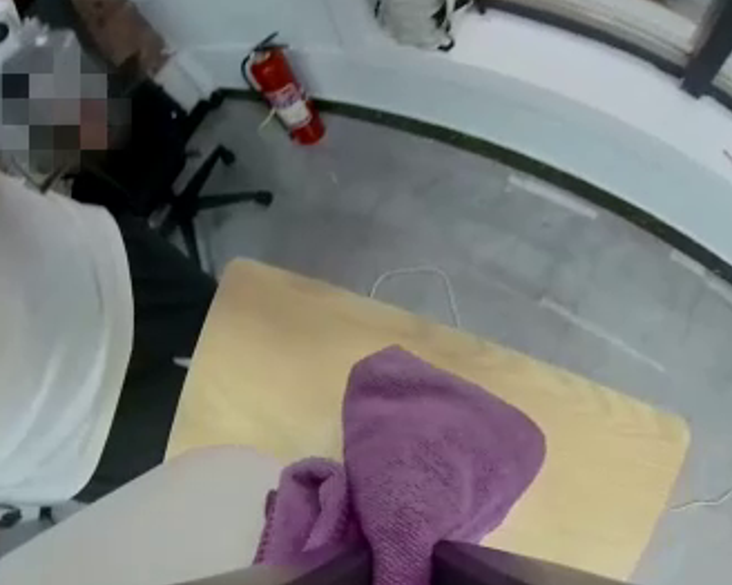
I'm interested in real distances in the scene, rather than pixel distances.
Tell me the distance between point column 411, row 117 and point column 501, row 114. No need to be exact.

The direct distance between point column 411, row 117 and point column 501, row 114 works out to 36 cm.

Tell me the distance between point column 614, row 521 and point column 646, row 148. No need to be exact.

The direct distance between point column 614, row 521 and point column 646, row 148 works out to 97 cm.

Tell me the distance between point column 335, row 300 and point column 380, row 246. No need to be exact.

The direct distance between point column 335, row 300 and point column 380, row 246 works out to 85 cm.

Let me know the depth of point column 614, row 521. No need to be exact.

Point column 614, row 521 has a depth from the camera of 24 cm.

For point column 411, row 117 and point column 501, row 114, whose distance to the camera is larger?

For point column 411, row 117 versus point column 501, row 114, the deeper object is point column 411, row 117.

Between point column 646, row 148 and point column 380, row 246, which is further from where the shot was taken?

Comparing point column 646, row 148 and point column 380, row 246, the more distant object is point column 380, row 246.

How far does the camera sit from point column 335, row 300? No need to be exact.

Point column 335, row 300 sits 40 cm from the camera.

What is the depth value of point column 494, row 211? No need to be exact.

In camera coordinates, point column 494, row 211 has a depth of 115 cm.

